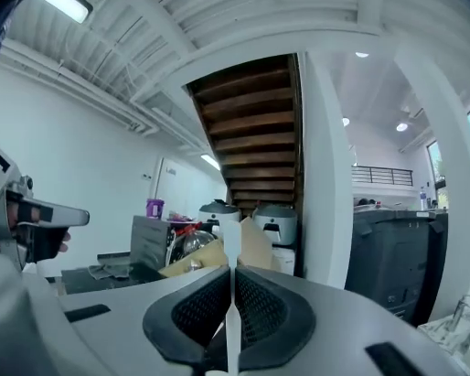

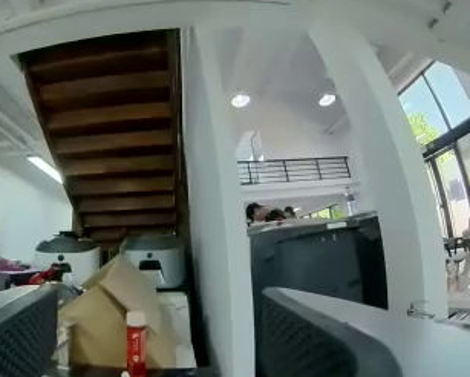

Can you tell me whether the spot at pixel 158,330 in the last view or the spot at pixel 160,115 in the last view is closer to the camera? The spot at pixel 158,330 in the last view.
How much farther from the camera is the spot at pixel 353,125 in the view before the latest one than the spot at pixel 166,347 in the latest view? 11.3ft.
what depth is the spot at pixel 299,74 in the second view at About 16.7ft.
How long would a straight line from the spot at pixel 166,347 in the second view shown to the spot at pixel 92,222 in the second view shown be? About 7.3ft.
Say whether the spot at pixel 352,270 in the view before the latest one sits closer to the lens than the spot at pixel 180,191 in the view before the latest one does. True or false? True.
